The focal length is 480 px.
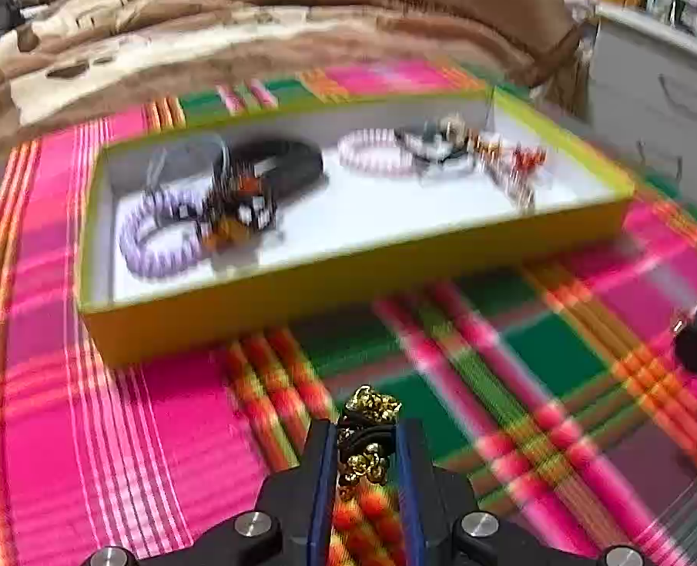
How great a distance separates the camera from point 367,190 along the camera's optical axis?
26.7 centimetres

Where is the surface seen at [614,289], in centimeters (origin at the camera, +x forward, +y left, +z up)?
(21.6, -13.7, -0.2)

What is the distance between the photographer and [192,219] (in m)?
0.237

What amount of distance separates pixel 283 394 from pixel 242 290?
1.61 inches

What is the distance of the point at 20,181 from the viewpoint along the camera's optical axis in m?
0.289

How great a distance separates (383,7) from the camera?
0.881 m

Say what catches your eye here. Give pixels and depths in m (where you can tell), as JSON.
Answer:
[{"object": "purple coil band", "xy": [159, 242]}, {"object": "yellow-green box", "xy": [344, 296], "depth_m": 0.195}]

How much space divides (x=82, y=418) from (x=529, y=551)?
0.160 meters

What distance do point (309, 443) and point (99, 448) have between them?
9.2cm

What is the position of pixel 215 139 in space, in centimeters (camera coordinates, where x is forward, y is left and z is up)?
(27.7, 8.3, 8.9)

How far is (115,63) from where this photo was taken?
63.7 cm

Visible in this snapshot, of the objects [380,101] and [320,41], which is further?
[320,41]

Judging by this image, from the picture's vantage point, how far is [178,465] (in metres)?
0.145

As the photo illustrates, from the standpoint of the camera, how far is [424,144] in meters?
0.307

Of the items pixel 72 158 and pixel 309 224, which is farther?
pixel 72 158

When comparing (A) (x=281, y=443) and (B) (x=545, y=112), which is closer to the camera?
(A) (x=281, y=443)

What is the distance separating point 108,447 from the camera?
147mm

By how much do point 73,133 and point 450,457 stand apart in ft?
1.257
